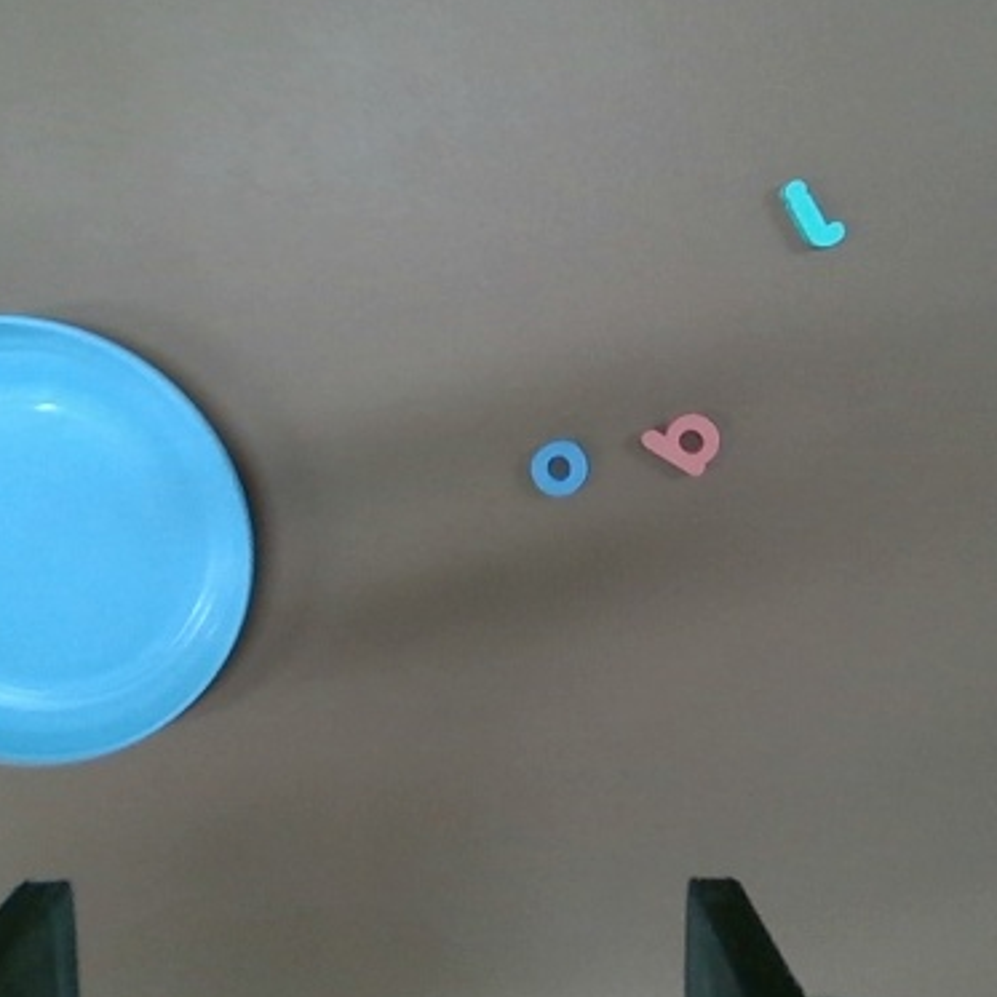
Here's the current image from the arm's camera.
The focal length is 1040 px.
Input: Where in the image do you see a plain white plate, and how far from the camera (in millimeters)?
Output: I don't see a plain white plate.
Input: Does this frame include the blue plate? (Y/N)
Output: Y
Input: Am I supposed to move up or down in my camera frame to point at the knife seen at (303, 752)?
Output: The camera can't see the knife from here.
